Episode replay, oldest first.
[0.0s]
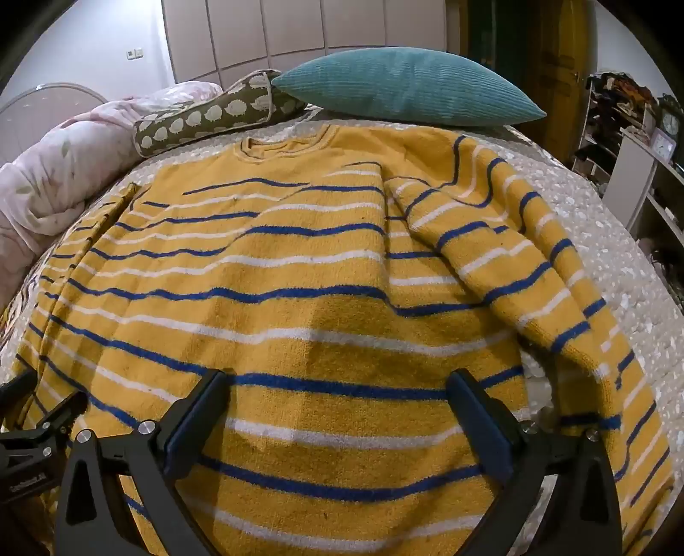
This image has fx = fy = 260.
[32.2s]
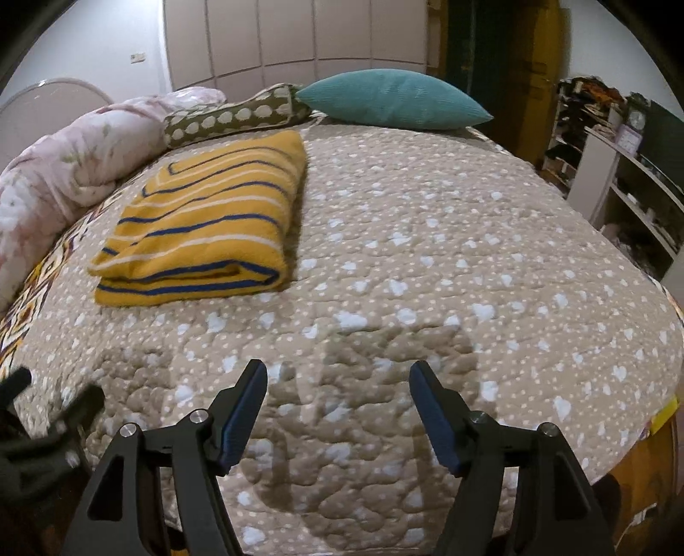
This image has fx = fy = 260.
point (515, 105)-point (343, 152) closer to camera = Point (343, 152).
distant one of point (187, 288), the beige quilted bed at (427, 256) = The beige quilted bed at (427, 256).
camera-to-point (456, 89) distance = 41.5 centimetres.
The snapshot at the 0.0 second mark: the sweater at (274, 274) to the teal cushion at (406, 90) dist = 36.4 centimetres.
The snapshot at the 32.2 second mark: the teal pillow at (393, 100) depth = 44.0 centimetres.
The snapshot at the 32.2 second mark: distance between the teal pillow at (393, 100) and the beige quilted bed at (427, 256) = 44.6 centimetres.
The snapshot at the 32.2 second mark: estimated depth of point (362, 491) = 11.0 centimetres.
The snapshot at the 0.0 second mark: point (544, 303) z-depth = 9.3 centimetres.
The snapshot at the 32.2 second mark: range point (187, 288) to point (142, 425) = 11.0 centimetres.
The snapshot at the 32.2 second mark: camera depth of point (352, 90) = 44.1 centimetres.
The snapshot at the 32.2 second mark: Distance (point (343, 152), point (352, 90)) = 21.2 centimetres.
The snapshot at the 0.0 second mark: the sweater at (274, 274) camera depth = 13.2 centimetres.
